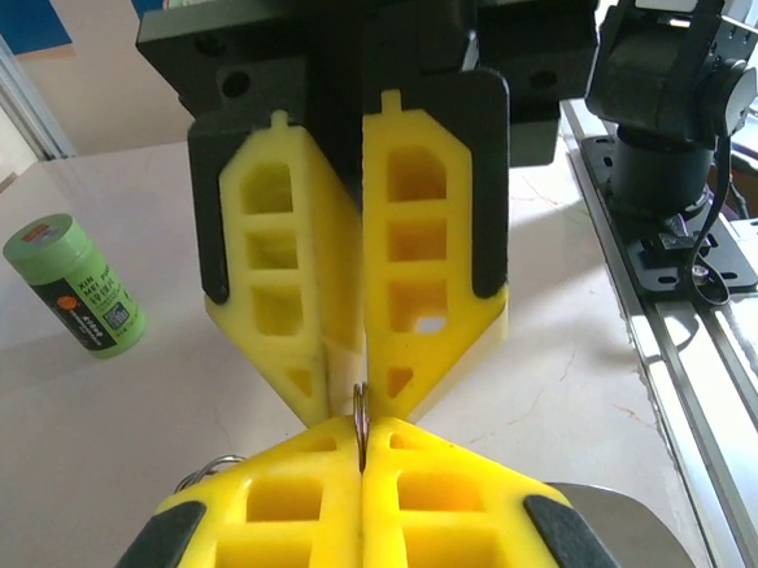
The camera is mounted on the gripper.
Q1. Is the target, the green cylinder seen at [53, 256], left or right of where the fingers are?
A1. Left.

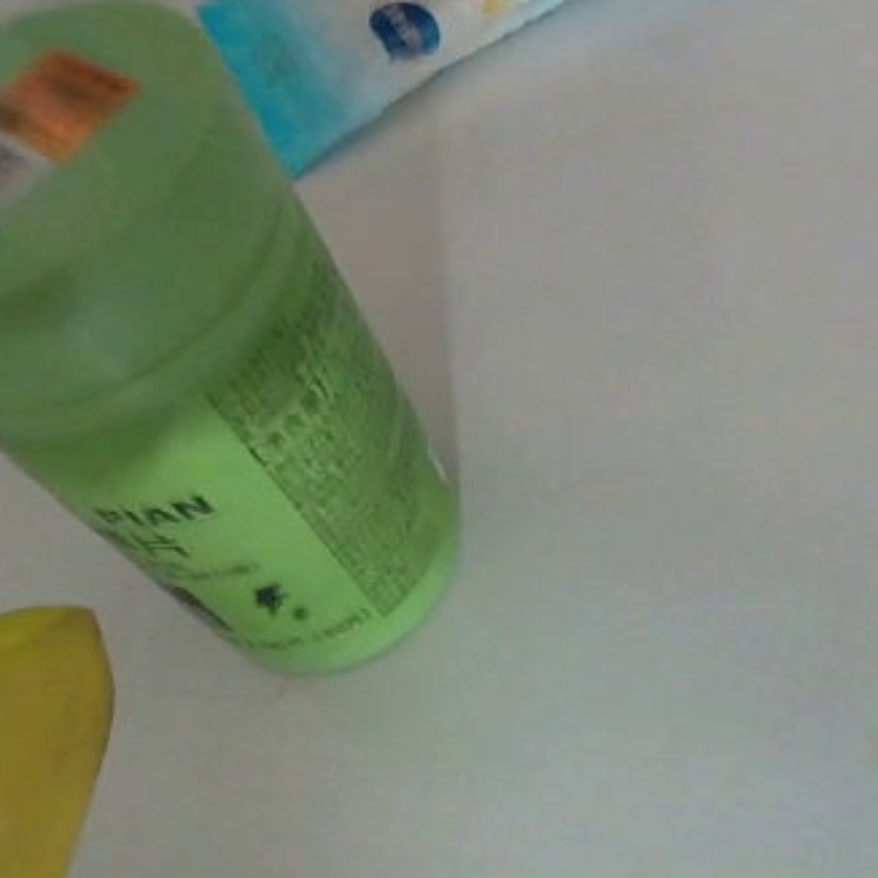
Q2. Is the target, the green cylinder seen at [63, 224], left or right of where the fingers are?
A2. Left.

